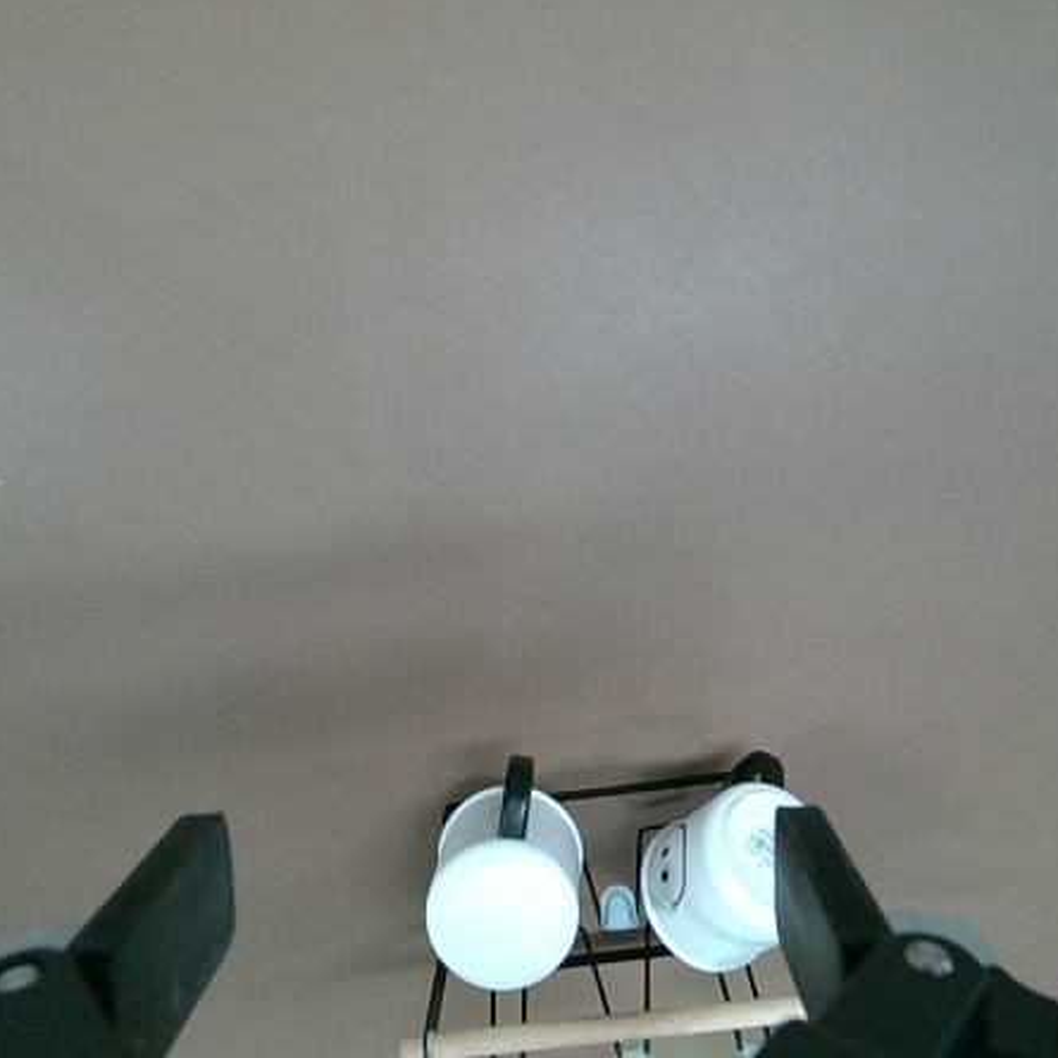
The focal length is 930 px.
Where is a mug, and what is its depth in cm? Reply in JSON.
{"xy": [503, 909], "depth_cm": 52.5}
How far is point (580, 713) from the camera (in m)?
0.659
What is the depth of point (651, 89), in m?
0.609
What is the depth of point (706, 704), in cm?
66.0
